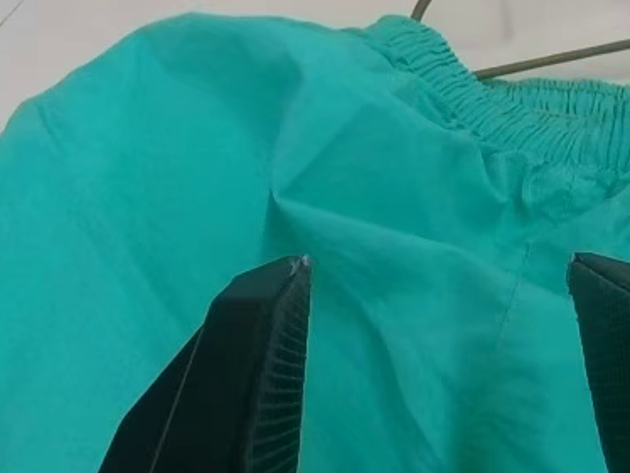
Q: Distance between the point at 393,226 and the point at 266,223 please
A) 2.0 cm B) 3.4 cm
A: B
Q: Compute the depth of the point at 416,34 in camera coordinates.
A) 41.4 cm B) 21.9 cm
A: B
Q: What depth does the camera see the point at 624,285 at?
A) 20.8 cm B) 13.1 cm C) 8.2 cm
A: C
